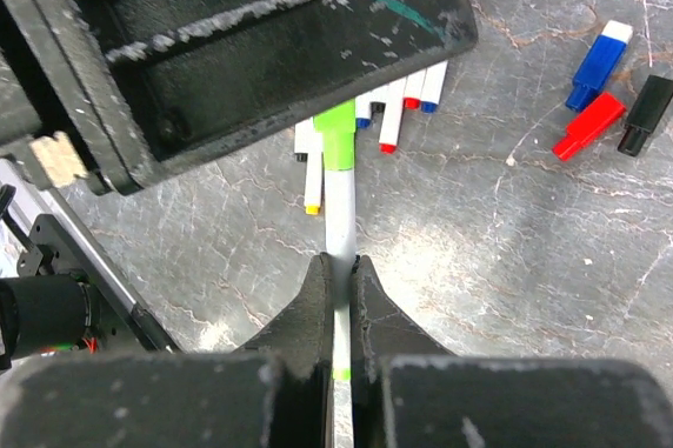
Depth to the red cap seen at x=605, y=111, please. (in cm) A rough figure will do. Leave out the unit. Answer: 20
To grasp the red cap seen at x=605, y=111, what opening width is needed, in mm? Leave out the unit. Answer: 12
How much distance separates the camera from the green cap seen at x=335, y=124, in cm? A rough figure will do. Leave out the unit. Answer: 13
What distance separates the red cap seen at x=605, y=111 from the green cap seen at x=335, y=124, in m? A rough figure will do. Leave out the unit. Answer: 0.14
